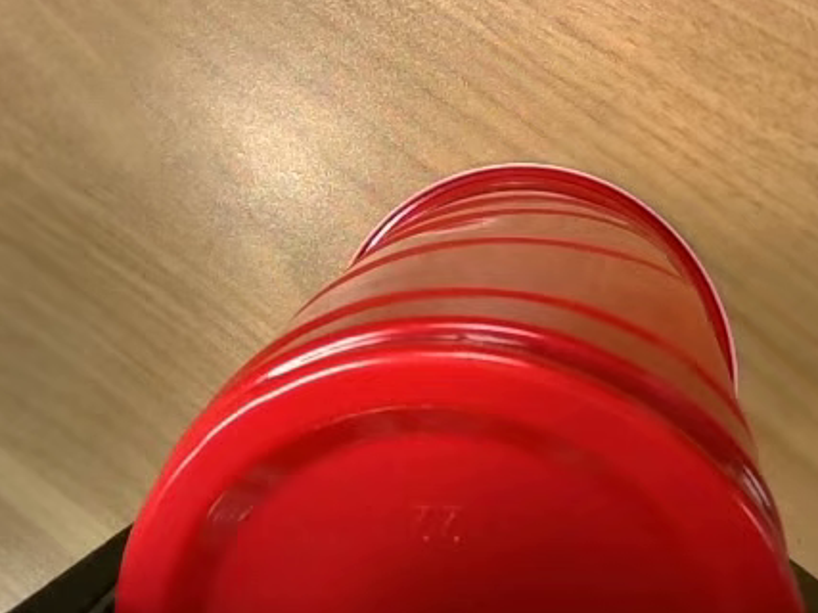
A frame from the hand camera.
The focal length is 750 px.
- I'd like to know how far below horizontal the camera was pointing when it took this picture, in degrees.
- approx. 76°
